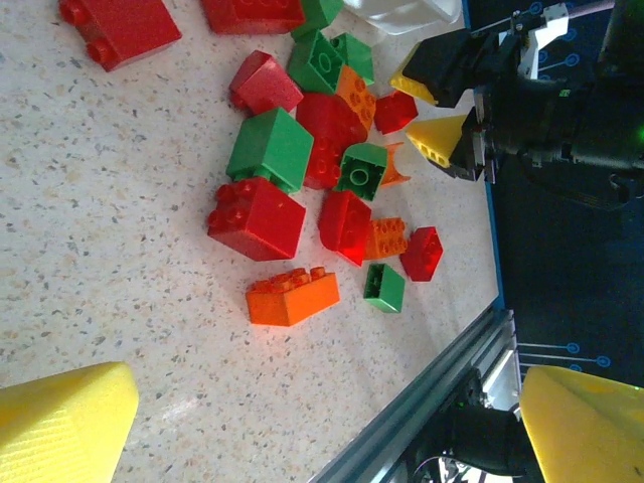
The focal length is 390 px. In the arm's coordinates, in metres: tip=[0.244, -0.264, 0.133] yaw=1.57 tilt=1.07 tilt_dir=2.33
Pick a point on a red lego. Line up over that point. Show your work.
Red lego: pixel (122, 30)
Going straight down, the gripper lands at: (102, 349)
Offset right in the picture: about -0.013 m (measured parallel to the ground, though from here the point appears right of the landing spot)
Offset up in the picture: about 0.136 m
Picture right, in the arm's axes = (cos(yaw), sin(yaw)) = (cos(1.57), sin(1.57)) = (0.001, 1.000)
Picture up, in the arm's axes = (-sin(yaw), cos(yaw)) = (-1.000, 0.001)
Move = offset right * picture right + offset up * picture up = -0.013 * (0.001, 1.000) + 0.136 * (-1.000, 0.001) = (-0.136, -0.013) m
New position = tip + move = (0.244, -0.264) + (-0.136, -0.013) = (0.108, -0.277) m
Length of the move = sqrt((-0.136)^2 + (-0.013)^2) = 0.137 m
Lined up to begin with (within 0.02 m)? 0.137 >= 0.02, so no
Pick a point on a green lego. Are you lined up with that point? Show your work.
Green lego: pixel (274, 146)
Going straight down, the gripper lands at: (102, 349)
Offset right in the picture: about 0.064 m
Offset up in the picture: about 0.105 m
Picture right, in the arm's axes = (cos(yaw), sin(yaw)) = (cos(1.57), sin(1.57)) = (0.001, 1.000)
Picture up, in the arm's axes = (-sin(yaw), cos(yaw)) = (-1.000, 0.001)
Move = offset right * picture right + offset up * picture up = 0.064 * (0.001, 1.000) + 0.105 * (-1.000, 0.001) = (-0.105, 0.064) m
New position = tip + move = (0.244, -0.264) + (-0.105, 0.064) = (0.139, -0.200) m
Length of the move = sqrt((-0.105)^2 + 0.064^2) = 0.123 m
Lined up (within 0.02 m)? 0.123 >= 0.02, so no
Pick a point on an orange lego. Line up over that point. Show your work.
Orange lego: pixel (285, 299)
Going straight down, the gripper lands at: (102, 349)
Offset right in the picture: about 0.078 m
Offset up in the picture: about 0.023 m
Picture right, in the arm's axes = (cos(yaw), sin(yaw)) = (cos(1.57), sin(1.57)) = (0.001, 1.000)
Picture up, in the arm's axes = (-sin(yaw), cos(yaw)) = (-1.000, 0.001)
Move = offset right * picture right + offset up * picture up = 0.078 * (0.001, 1.000) + 0.023 * (-1.000, 0.001) = (-0.023, 0.078) m
New position = tip + move = (0.244, -0.264) + (-0.023, 0.078) = (0.221, -0.186) m
Length of the move = sqrt((-0.023)^2 + 0.078^2) = 0.081 m
Lined up to begin with (within 0.02 m)? 0.081 >= 0.02, so no
